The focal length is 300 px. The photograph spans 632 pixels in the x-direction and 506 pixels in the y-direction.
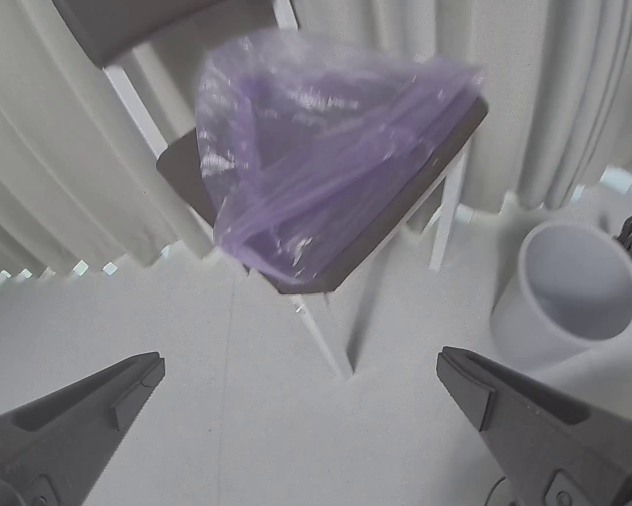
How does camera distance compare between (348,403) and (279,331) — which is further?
(279,331)

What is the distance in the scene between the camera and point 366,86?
34.4cm

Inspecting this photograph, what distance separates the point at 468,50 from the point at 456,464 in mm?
776

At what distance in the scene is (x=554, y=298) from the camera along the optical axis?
56.5cm

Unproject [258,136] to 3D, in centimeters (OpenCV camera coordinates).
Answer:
(-6.0, -12.3, 29.5)

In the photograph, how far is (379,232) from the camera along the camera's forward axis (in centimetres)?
27.0

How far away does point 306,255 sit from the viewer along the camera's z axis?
25.1 cm

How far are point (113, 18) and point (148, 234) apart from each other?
638 mm

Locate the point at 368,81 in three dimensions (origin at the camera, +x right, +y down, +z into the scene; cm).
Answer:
(7.2, -22.3, 34.8)

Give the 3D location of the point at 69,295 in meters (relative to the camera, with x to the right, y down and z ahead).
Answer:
(-0.871, 0.181, 0.863)

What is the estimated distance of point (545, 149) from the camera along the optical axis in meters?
0.572

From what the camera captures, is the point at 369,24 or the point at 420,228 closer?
the point at 369,24

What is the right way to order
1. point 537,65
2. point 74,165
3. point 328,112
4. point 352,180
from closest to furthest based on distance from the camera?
point 352,180
point 328,112
point 537,65
point 74,165

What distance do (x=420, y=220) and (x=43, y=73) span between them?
2.994 ft

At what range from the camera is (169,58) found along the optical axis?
0.445m

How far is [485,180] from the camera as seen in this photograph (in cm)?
66.6

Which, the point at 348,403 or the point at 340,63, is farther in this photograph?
the point at 348,403

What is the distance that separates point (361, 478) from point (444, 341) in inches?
12.50

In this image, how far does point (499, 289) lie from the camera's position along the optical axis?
64.4 centimetres

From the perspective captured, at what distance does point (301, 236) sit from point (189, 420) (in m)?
0.589

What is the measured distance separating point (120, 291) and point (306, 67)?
87.2cm

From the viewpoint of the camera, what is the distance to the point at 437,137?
1.013 feet

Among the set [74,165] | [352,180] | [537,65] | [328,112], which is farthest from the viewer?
[74,165]
